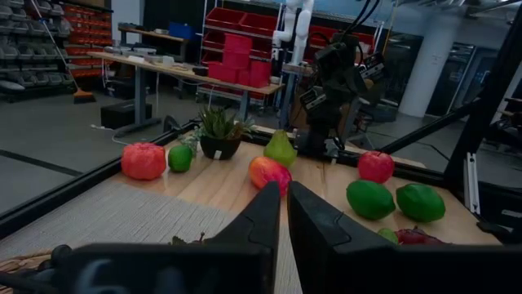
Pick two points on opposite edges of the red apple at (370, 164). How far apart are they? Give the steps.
True size ≈ 7.8 cm
Opposite edges: (358, 162), (392, 170)
Size in pixels = √((392 - 358)² + (170 - 162)²) = 35 px
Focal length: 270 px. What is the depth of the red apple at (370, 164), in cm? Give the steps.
Distance from the camera = focal length · true size / size in pixels = 270 · 7.8 / 35 = 60.2 cm
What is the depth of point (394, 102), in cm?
470.7
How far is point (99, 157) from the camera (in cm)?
234.3
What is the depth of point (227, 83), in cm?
220.5
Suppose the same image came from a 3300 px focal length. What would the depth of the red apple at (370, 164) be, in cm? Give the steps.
Distance from the camera = focal length · true size / size in pixels = 3300 · 7.8 / 35 = 735.4 cm
